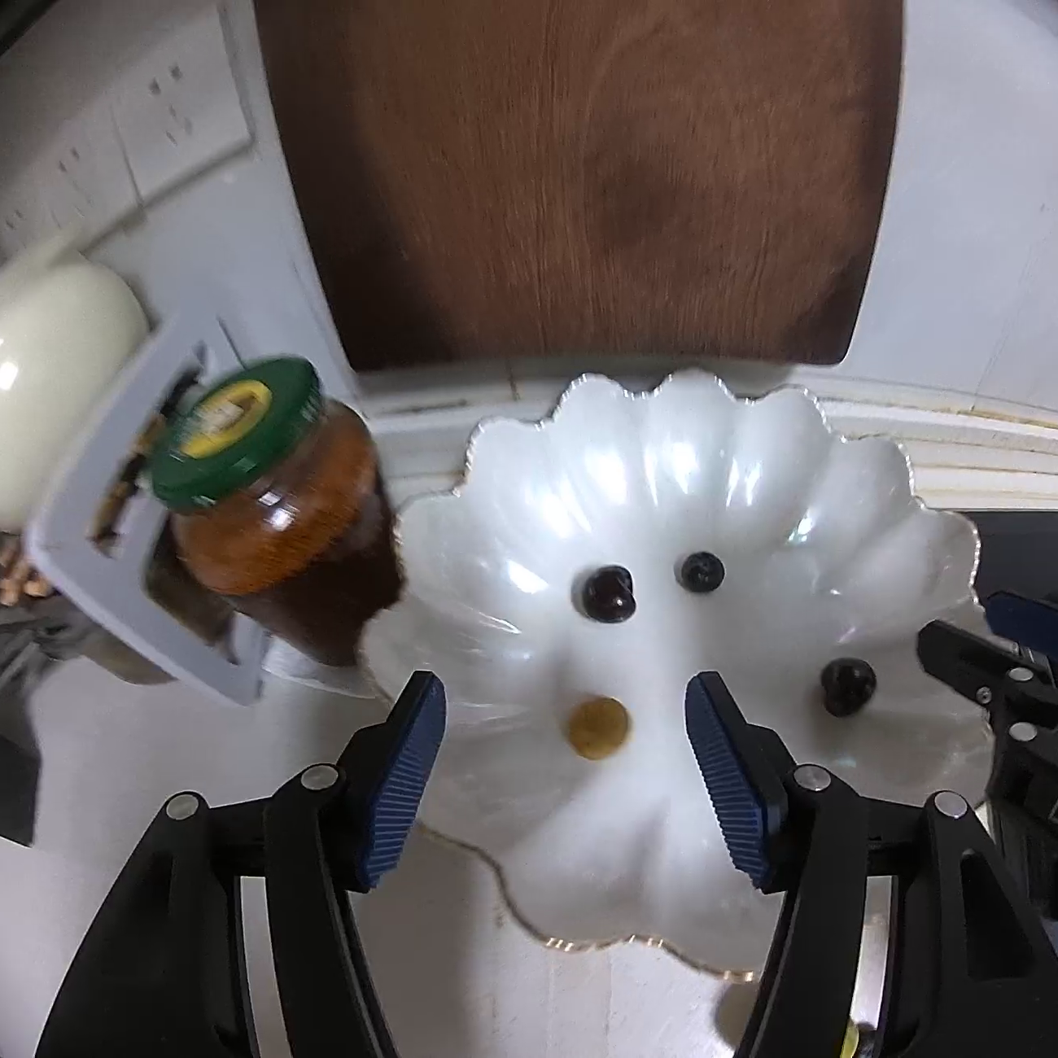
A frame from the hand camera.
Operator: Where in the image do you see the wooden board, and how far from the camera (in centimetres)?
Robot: (588, 180), 16 centimetres
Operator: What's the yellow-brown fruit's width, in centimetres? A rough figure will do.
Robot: 3
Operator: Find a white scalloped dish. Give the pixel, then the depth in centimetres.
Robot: (677, 505), 28 centimetres
